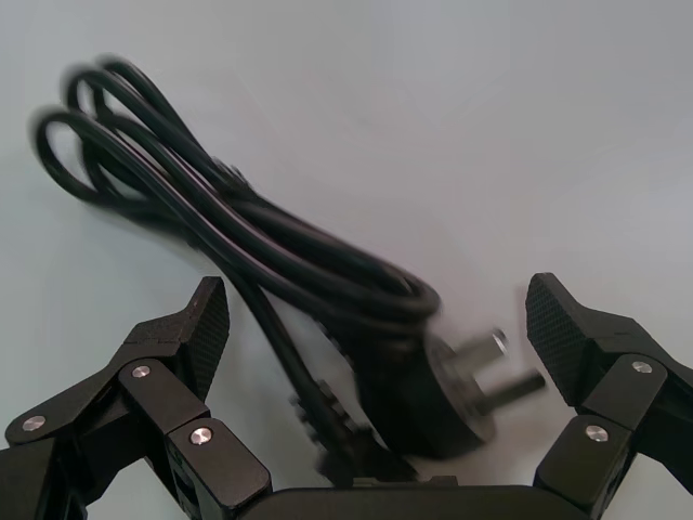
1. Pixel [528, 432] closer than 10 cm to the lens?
No
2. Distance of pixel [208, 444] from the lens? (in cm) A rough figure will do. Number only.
8
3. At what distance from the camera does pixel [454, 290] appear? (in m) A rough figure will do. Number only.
0.17
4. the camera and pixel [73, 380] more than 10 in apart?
No
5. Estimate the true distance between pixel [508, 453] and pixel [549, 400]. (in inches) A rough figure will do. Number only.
1
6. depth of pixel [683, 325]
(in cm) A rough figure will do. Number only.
16
